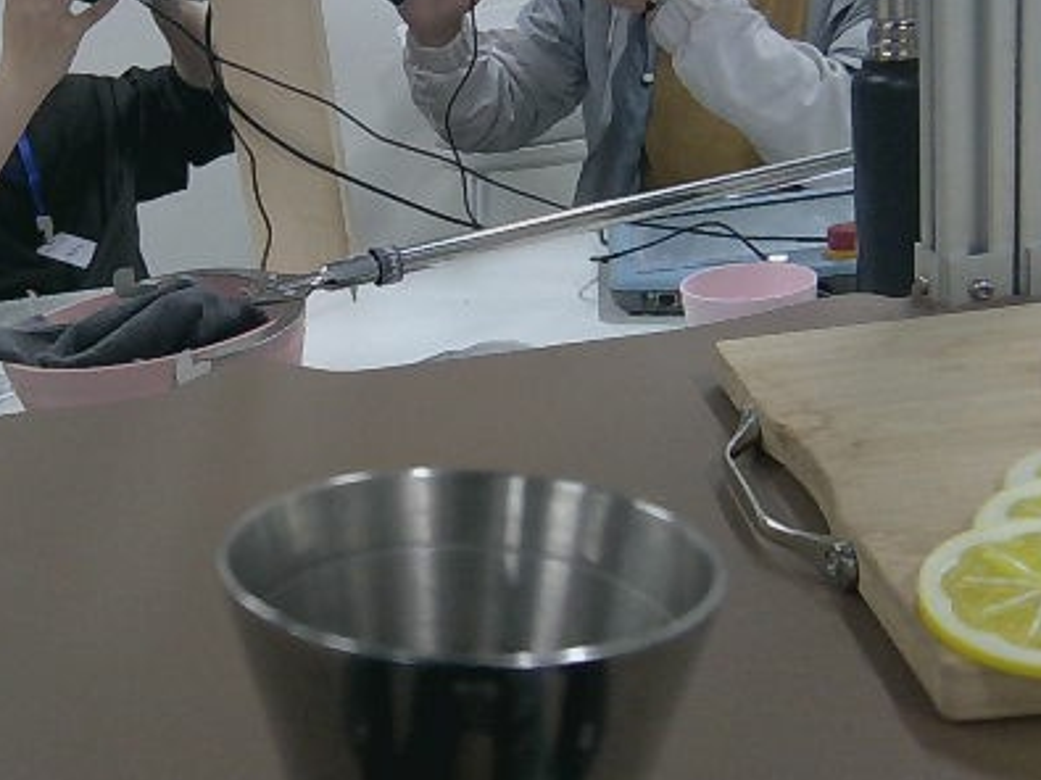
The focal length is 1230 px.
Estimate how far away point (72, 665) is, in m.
0.38
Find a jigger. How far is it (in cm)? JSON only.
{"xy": [581, 594], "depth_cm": 14.5}
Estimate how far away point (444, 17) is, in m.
1.32
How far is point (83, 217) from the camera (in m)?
1.46
